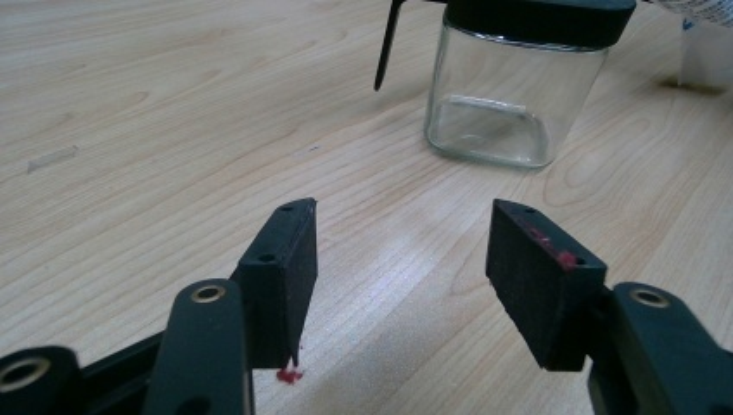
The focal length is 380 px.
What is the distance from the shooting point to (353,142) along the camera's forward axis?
21.1 cm

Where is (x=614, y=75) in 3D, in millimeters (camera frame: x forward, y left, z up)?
(289, -192, 103)

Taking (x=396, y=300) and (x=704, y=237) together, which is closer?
(x=396, y=300)

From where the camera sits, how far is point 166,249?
0.153 meters

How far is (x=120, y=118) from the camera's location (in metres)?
0.216

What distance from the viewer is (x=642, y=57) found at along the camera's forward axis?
1.040ft

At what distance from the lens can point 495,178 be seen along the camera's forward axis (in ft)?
0.640

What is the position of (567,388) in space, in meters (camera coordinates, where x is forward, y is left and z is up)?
(0.122, -0.066, -0.059)

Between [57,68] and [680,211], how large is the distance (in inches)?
15.17

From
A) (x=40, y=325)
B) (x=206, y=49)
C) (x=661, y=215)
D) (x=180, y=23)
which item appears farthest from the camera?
(x=180, y=23)

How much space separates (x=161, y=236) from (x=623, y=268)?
0.642 ft

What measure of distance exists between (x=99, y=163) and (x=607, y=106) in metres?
0.310

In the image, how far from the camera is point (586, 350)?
2.79 inches

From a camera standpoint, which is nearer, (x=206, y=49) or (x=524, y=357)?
(x=524, y=357)

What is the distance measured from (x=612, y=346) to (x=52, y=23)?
422mm

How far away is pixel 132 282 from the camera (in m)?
0.141

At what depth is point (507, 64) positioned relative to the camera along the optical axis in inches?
6.38

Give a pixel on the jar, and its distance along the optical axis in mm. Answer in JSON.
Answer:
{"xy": [502, 99], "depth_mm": 174}
